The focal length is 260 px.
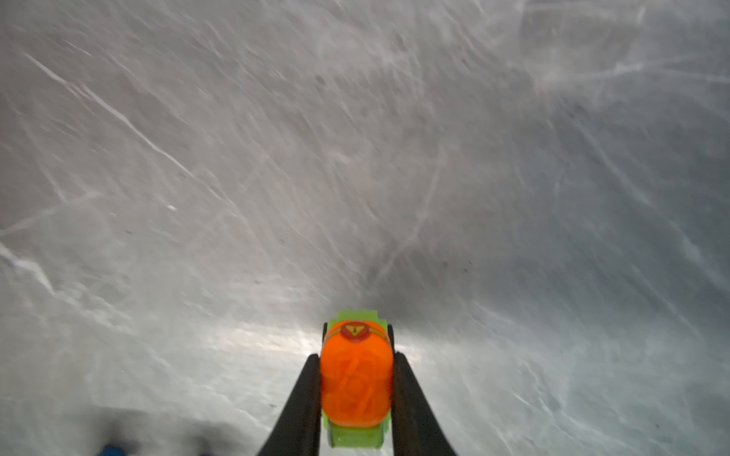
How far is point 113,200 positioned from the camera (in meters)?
0.153

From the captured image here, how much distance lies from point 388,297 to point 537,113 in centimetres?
13.2

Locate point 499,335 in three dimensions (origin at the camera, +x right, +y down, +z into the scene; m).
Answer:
(0.083, 0.061, 0.149)

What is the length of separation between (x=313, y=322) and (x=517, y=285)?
0.121 meters

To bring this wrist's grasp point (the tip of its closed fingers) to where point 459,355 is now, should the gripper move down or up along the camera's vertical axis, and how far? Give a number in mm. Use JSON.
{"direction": "down", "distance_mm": 21}

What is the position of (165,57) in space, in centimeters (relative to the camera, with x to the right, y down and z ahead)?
(-11.5, -9.2, 15.2)

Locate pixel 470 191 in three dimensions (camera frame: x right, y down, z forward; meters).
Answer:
(0.066, -0.017, 0.149)

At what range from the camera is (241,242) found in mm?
152

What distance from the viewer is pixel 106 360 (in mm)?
154

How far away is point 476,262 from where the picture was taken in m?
0.149

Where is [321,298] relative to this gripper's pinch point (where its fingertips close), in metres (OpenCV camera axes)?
(-0.021, -0.009, 0.056)

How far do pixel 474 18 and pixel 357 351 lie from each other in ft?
0.581

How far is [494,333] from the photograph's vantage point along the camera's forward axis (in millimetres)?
149

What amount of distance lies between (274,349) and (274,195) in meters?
0.085

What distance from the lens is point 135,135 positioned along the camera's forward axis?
153mm

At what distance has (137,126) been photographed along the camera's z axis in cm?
15.3

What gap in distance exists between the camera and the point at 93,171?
15.4 cm

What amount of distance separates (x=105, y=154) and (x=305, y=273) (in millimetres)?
138

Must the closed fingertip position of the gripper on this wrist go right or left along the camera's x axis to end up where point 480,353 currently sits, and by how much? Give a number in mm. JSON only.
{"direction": "right", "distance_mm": 71}

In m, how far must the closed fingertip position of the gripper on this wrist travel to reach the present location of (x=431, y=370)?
0.075

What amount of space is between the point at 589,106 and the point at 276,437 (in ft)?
0.681

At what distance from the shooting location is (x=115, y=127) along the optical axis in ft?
0.503
